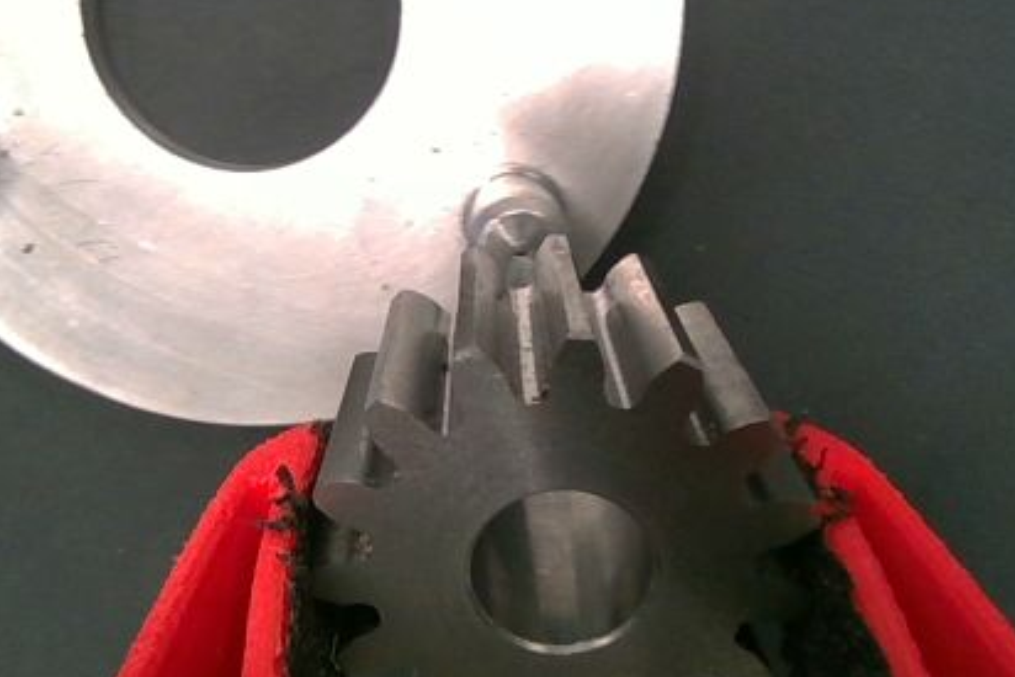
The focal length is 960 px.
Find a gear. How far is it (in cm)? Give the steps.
Position in the image: (560, 486)
Endpoints: (330, 439), (774, 571)
Size in pixels = √((774 - 330)² + (571 - 439)²) = 463 px
Real size ≈ 3.8 cm
Distance = focal length · real size / size in pixels = 960 · 3.8 / 463 = 7.9 cm
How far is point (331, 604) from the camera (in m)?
0.08
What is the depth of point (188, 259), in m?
0.15
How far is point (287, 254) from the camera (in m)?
0.15
